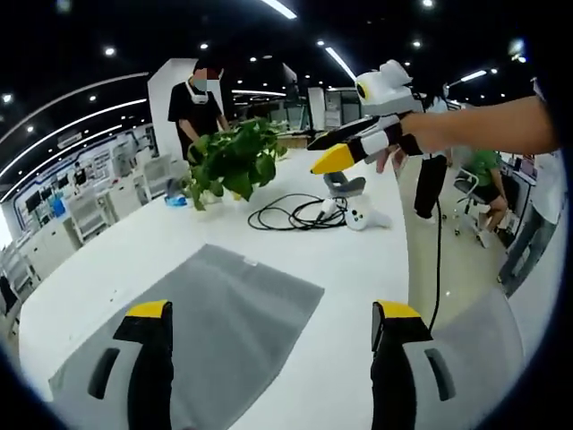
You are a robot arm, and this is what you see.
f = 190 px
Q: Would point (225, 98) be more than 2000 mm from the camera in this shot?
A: Yes.
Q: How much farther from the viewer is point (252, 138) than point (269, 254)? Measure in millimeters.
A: Around 118 mm.
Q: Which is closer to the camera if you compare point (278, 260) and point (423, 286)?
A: Point (278, 260).
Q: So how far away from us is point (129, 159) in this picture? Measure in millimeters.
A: Around 2408 mm.
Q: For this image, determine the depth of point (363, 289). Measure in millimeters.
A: Around 319 mm.
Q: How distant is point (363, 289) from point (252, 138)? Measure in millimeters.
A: Around 521 mm.
